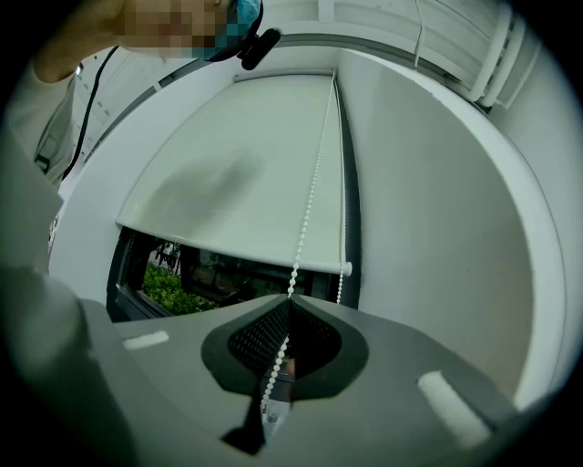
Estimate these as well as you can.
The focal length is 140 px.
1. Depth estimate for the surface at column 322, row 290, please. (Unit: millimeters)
I'd say 251 mm.
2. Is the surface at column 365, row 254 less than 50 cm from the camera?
yes
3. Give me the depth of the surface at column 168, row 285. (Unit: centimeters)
Looks like 74 cm.
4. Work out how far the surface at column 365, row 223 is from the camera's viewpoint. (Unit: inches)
That's 9 in.
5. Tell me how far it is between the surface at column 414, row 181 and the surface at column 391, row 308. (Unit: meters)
Roughly 0.14 m.
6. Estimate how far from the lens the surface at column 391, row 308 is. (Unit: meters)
Around 0.12 m.
